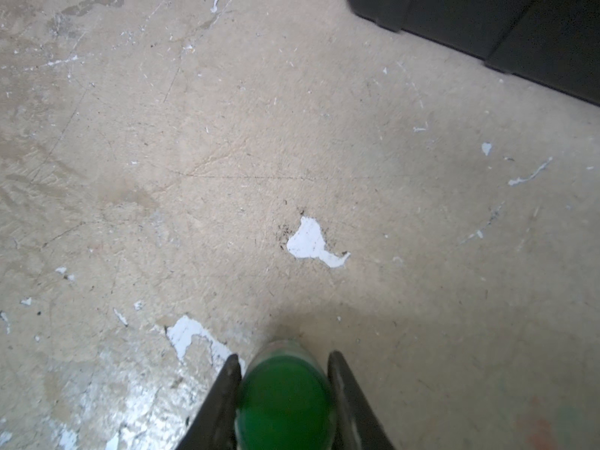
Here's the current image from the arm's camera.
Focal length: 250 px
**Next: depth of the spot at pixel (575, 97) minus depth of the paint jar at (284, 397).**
around 8.0 centimeters

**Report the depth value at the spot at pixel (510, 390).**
around 11.8 centimeters

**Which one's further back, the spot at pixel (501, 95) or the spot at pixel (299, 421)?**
the spot at pixel (501, 95)

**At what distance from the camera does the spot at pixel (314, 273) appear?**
around 12.7 centimeters

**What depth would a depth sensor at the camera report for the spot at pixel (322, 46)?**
around 16.5 centimeters

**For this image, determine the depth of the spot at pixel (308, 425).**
around 7.5 centimeters

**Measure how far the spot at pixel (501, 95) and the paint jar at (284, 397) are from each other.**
around 19.1 centimeters

